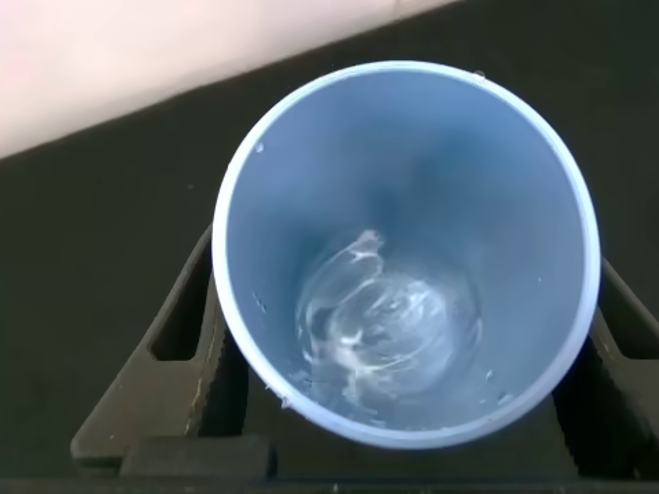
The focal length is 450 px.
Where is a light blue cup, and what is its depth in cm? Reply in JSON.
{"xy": [402, 151], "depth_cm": 10.7}
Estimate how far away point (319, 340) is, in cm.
12.6
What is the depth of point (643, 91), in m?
0.306
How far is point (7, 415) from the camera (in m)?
0.232
